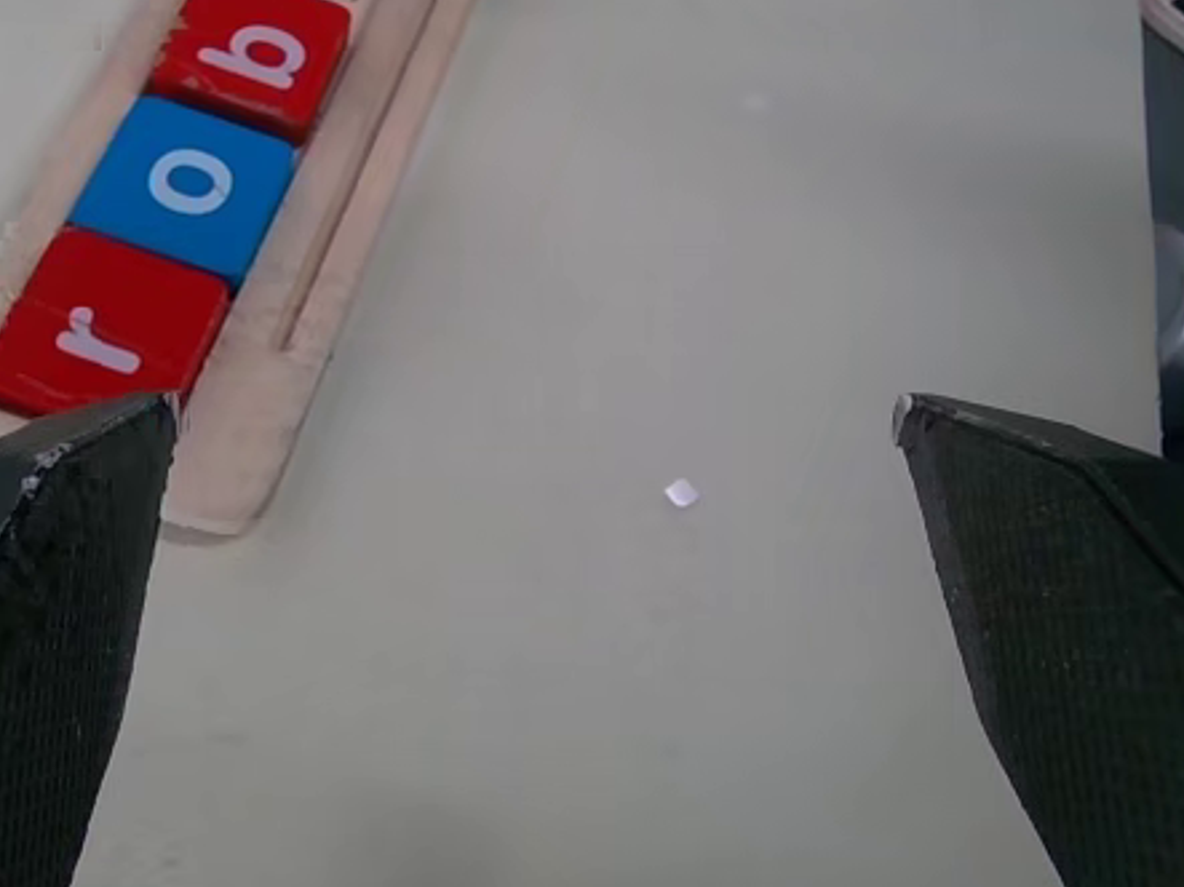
Would you mind estimating how wide the blue block near (185, 188) is? (Unit: centimeters) 3.2
distance the red block near (257, 49) and the blue block near (185, 188)
(Unit: centimeters) 3.4
